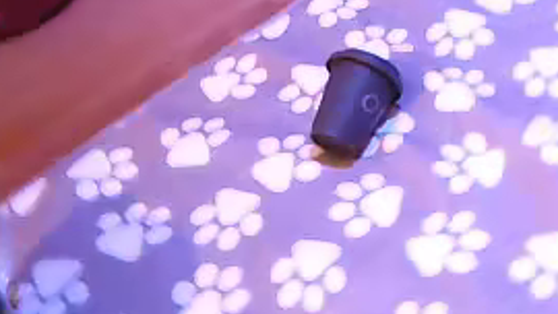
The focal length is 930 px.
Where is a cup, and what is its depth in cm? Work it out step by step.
Pixel: (364, 87)
Endpoints: (346, 155), (369, 55)
Size in the image = sqrt((369 - 346)**2 + (155 - 55)**2) = 103 px
Physical size ~ 4.4 cm
Distance = focal length * physical size / size in the image = 930 * 4.4 / 103 = 39.7 cm
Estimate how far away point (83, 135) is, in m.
0.452
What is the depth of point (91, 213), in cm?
41.1
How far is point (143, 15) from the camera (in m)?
0.509
